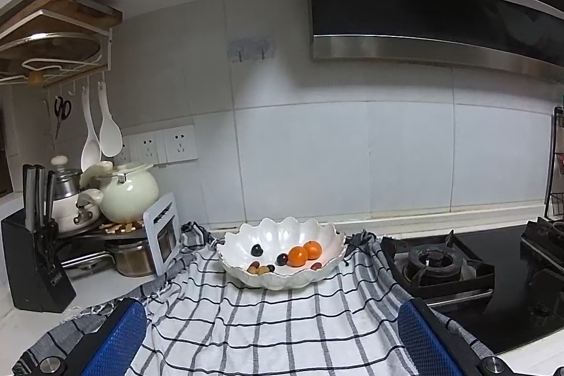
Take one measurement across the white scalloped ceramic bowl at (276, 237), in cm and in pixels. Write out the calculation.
Physical size ≈ 27.2 cm
Opposite edges: (220, 257), (344, 249)
Size in pixels = √((344 - 220)² + (257 - 249)²) = 124 px
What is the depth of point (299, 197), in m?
0.80
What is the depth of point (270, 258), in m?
0.73
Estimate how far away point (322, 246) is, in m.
0.73
